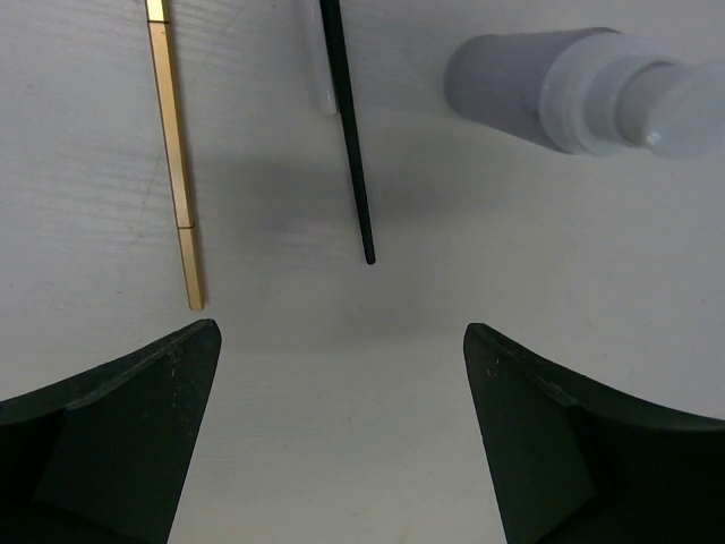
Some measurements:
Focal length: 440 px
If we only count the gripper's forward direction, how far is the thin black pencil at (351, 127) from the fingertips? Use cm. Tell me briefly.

Close to 7.3 cm.

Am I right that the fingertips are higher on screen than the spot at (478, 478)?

Yes.

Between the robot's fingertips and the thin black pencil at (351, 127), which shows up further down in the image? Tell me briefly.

The robot's fingertips are further down in the image.

